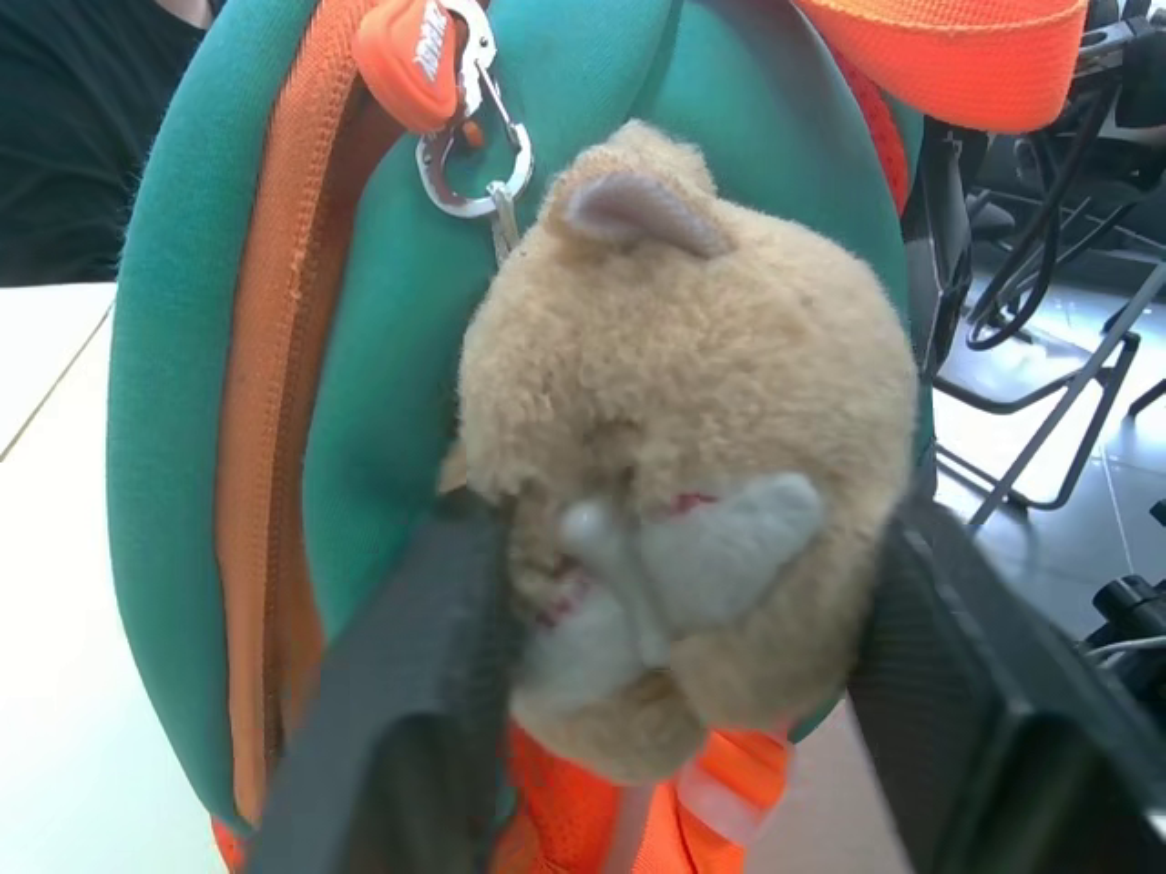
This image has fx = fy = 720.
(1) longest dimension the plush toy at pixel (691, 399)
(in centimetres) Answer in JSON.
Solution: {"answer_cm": 7.2}
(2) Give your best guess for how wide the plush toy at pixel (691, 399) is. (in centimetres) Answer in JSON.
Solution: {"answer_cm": 5.0}
